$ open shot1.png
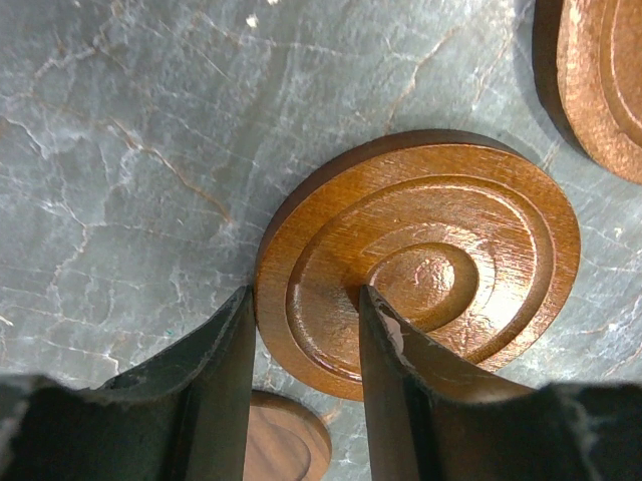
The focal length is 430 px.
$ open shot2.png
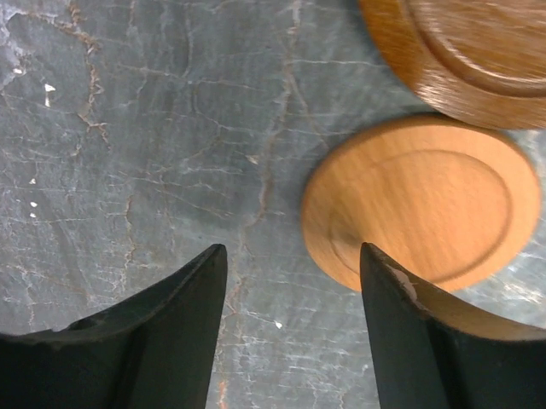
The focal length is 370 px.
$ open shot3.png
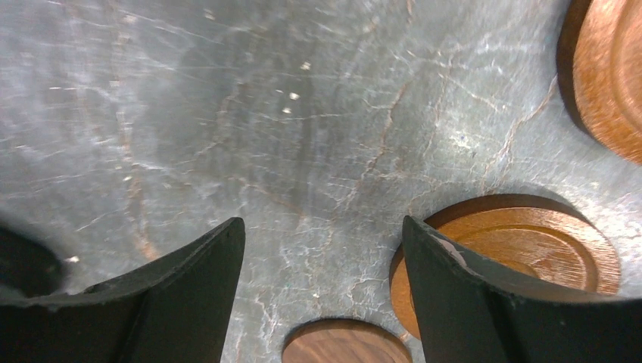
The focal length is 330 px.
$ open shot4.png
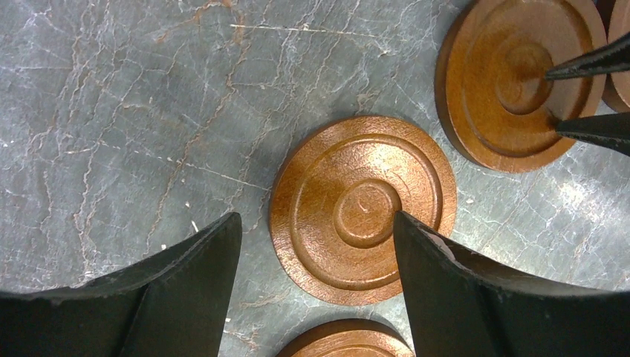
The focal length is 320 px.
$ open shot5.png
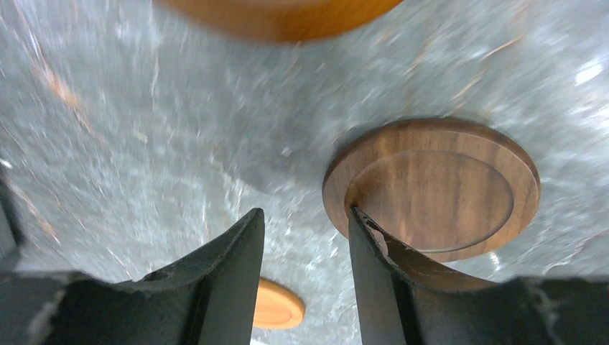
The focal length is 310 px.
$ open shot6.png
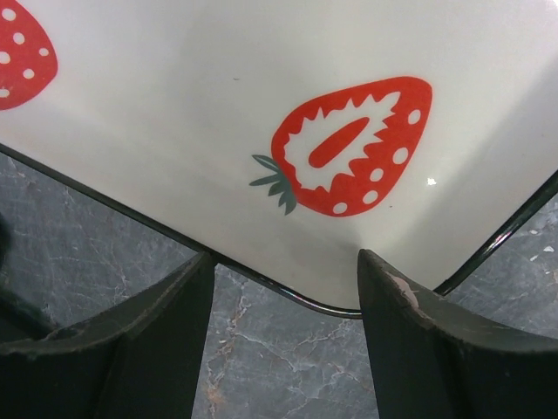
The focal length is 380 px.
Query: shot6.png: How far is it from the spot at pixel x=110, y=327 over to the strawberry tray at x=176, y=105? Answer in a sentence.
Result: As the crow flies, the spot at pixel x=110, y=327 to the strawberry tray at x=176, y=105 is 3.3 in.
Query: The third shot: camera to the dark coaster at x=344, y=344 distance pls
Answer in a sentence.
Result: By my estimate, the dark coaster at x=344, y=344 is 8.3 in from the camera.
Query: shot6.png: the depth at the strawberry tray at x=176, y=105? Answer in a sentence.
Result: The image puts the strawberry tray at x=176, y=105 at a depth of 5.3 in.
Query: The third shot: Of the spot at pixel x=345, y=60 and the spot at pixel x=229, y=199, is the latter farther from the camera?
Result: Yes.
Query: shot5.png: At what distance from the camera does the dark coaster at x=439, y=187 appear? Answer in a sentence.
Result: The distance between the lens and the dark coaster at x=439, y=187 is 5.0 in.
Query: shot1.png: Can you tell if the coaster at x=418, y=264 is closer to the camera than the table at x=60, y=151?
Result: No.
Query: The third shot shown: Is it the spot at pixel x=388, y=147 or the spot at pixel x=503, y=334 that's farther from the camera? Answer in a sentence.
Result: Of the spot at pixel x=388, y=147 and the spot at pixel x=503, y=334, the one farther from the camera is the spot at pixel x=388, y=147.
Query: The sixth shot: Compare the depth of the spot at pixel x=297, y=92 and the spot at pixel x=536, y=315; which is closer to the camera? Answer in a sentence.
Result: The spot at pixel x=297, y=92 and the spot at pixel x=536, y=315 differ in depth, and the closer of them is the spot at pixel x=297, y=92.
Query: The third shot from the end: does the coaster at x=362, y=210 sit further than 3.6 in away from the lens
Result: Yes.
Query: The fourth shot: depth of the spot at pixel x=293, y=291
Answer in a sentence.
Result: From the lens, the spot at pixel x=293, y=291 is about 7.5 in away.
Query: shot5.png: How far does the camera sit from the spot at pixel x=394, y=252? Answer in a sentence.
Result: From the lens, the spot at pixel x=394, y=252 is about 3.5 in away.
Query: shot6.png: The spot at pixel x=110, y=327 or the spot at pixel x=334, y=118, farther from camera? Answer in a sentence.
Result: Of the spot at pixel x=110, y=327 and the spot at pixel x=334, y=118, the more distant from the viewpoint is the spot at pixel x=334, y=118.
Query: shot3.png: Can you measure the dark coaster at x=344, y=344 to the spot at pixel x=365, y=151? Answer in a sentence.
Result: The distance separating the dark coaster at x=344, y=344 and the spot at pixel x=365, y=151 is roughly 5.3 in.
